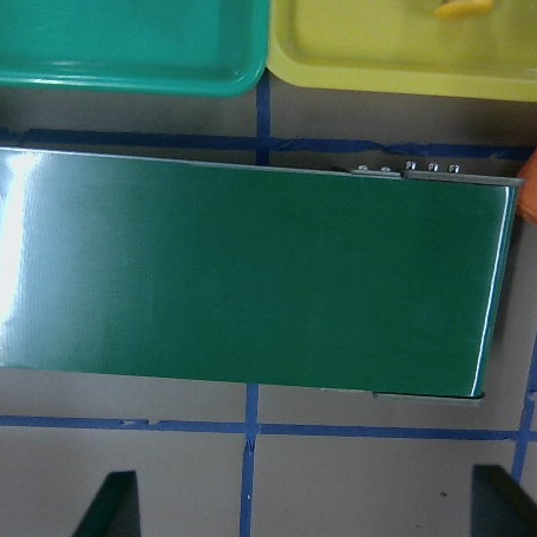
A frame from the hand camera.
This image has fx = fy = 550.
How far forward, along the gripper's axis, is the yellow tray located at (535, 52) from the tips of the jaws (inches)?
The remaining forward travel before the fingers are even with the yellow tray located at (535, 52) is 10.2 in.
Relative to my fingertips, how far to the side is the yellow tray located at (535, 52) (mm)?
The lateral offset of the yellow tray located at (535, 52) from the gripper fingertips is 186 mm right.
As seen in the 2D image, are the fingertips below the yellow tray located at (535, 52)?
Yes.
